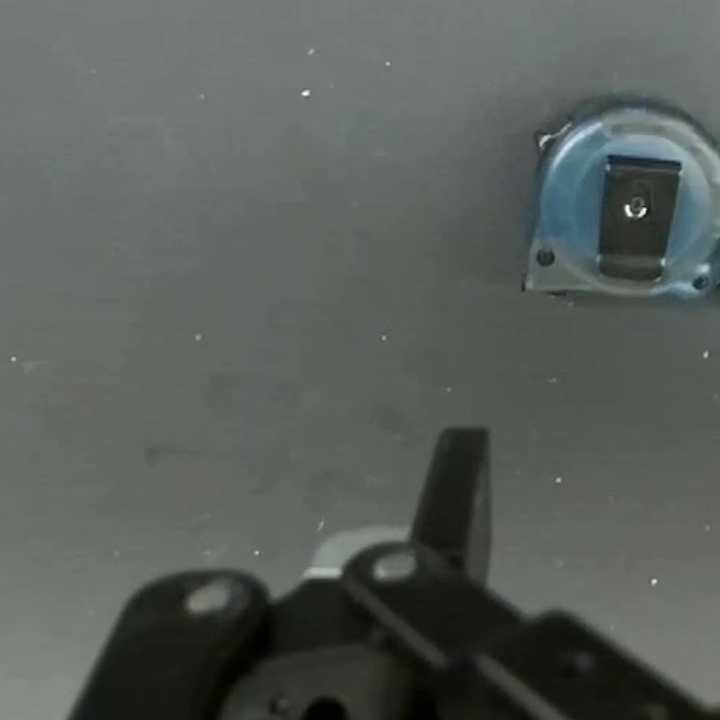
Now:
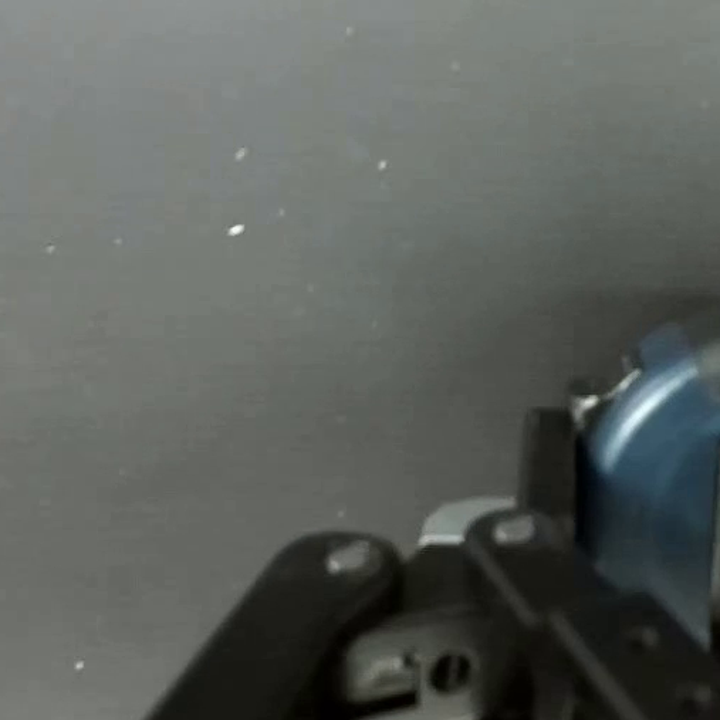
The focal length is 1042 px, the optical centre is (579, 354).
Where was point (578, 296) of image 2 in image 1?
[488, 144]
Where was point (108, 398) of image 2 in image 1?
[227, 183]
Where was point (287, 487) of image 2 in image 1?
[323, 240]
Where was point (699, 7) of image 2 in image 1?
out of view
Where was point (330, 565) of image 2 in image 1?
on the gripper
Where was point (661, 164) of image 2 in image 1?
[535, 75]
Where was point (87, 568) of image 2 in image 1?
[207, 280]
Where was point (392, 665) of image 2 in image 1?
on the gripper
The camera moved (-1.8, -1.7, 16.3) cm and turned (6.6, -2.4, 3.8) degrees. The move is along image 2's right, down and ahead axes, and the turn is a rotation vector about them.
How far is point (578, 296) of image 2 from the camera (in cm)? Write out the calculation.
In image 1: (488, 144)
Lens distortion: small
Without the rotation = (488, 144) rotated by (-6.6, 2.4, -3.8) degrees = (523, 272)
Parallax in x = 523 - 578 = -55 px
Pixels from centre = 523 - 579 = -56 px
Depth = (focal length * move right - pixels from centre * move ahead) / parallax = (1042 * (-1.8) - (-56) * 16.3) / (-55) = (-1875.6 - (-912.8)) / (-55) = -962.8 / (-55) = 17.5 cm
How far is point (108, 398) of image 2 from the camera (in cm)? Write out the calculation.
In image 1: (227, 183)
Lens distortion: small
Without the rotation = (227, 183) rotated by (-6.6, 2.4, -3.8) degrees = (272, 327)
Parallax in x = 272 - 108 = 164 px
Pixels from centre = 272 - 579 = -307 px
Depth = (focal length * move right - pixels from centre * move ahead) / parallax = (1042 * (-1.8) - (-307) * 16.3) / 164 = (-1875.6 - (-5004.1)) / 164 = 3128.5 / 164 = 19.1 cm
